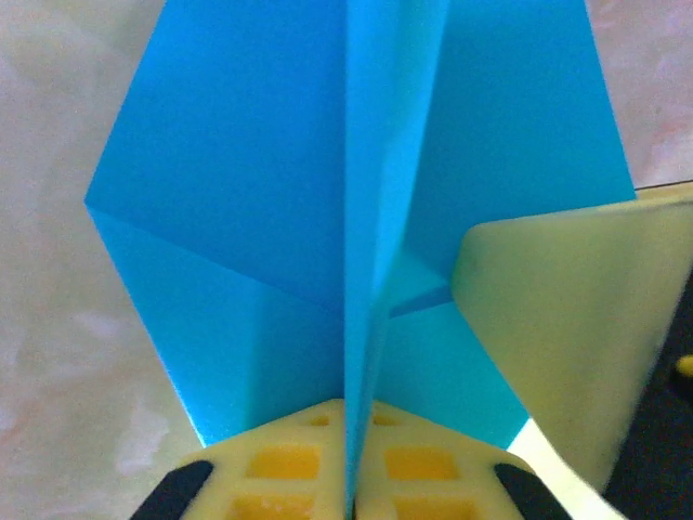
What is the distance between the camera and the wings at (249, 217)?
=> From where the picture was taken, the wings at (249, 217) are about 0.073m away.
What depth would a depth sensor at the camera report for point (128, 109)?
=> The camera's distance to point (128, 109) comes out to 0.067m.
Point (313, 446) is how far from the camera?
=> Relative to the camera, point (313, 446) sits at a depth of 0.070m.
